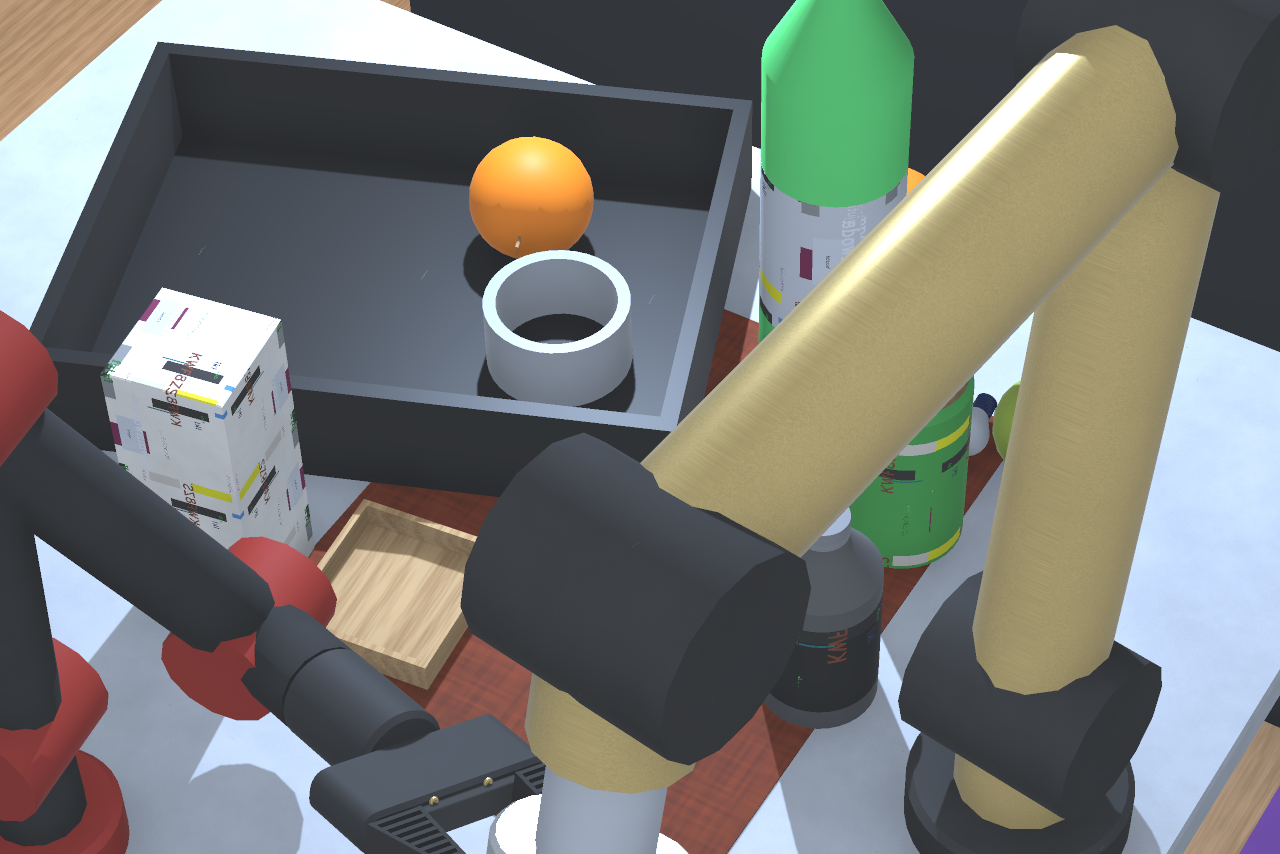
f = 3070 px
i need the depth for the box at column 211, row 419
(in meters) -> 1.7 m
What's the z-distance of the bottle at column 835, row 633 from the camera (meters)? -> 1.7 m
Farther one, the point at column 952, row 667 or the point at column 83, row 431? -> the point at column 83, row 431
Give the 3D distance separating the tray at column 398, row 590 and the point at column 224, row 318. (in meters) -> 0.2 m
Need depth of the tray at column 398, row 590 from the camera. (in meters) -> 1.8 m
